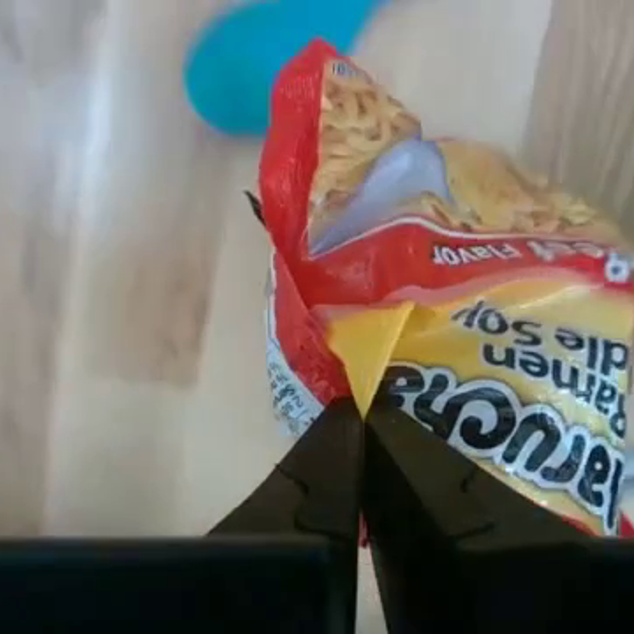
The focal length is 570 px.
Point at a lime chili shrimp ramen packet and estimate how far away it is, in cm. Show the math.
Pixel: (462, 289)
Endpoints: (266, 223), (632, 346)
Size in the image = √((632 - 266)² + (346 - 223)²) = 386 px
Physical size ≈ 8.2 cm
Distance from the camera = focal length × physical size / size in the image = 570 × 8.2 / 386 = 12.1 cm
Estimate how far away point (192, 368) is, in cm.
18.5
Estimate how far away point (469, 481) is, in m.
0.071
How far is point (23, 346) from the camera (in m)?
0.177
